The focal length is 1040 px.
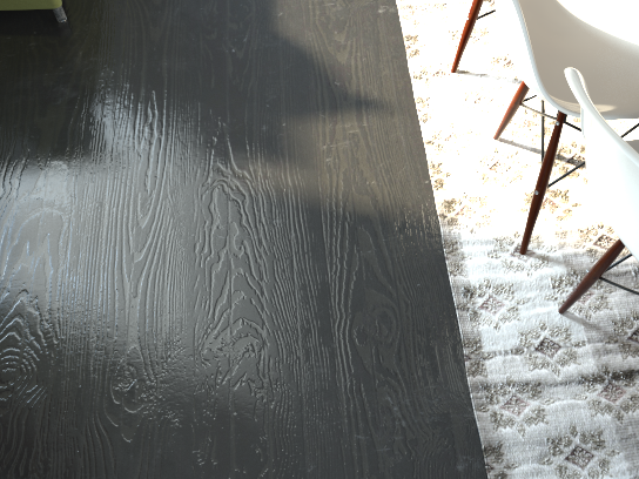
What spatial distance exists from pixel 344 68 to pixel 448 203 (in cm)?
60

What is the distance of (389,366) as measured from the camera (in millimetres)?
2222

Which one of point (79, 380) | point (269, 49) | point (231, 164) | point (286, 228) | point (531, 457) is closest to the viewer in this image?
point (531, 457)

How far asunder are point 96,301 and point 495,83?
118cm

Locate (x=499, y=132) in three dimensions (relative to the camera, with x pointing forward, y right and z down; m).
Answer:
(2.59, 0.45, -0.27)

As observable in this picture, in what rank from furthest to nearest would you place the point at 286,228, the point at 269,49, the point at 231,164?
the point at 269,49 > the point at 231,164 > the point at 286,228

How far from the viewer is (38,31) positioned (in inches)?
124

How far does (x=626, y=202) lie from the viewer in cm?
164

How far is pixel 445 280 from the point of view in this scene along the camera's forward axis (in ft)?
7.74

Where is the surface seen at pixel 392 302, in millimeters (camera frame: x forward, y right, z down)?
(2334, 165, 141)

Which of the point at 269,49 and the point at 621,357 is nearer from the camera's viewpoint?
the point at 621,357

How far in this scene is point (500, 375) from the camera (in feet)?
7.12

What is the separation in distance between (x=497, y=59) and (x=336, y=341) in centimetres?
101

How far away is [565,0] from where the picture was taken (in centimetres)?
230

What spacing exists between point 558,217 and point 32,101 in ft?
4.86

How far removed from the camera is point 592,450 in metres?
2.03

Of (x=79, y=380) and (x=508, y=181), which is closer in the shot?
(x=79, y=380)

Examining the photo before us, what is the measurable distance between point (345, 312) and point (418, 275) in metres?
0.19

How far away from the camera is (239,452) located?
83.9 inches

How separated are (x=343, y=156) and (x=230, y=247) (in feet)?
1.27

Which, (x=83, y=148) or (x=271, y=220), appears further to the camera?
(x=83, y=148)

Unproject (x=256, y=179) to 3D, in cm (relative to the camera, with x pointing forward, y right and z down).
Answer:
(264, -16, -15)

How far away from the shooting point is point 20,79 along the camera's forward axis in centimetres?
300
